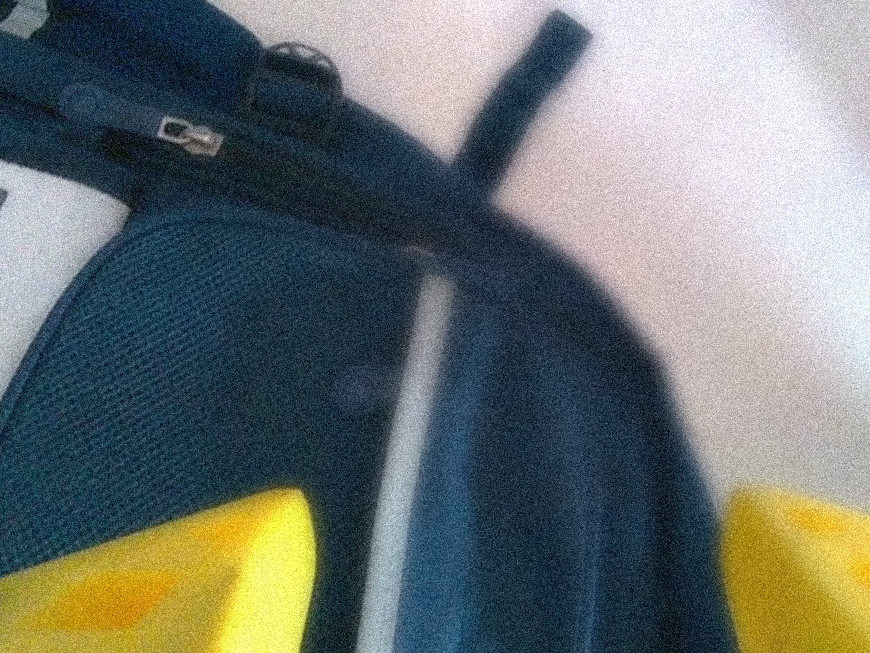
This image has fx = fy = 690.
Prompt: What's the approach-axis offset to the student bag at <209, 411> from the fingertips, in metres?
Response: Close to 0.081 meters.

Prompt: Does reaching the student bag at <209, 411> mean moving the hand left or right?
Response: Should be left.

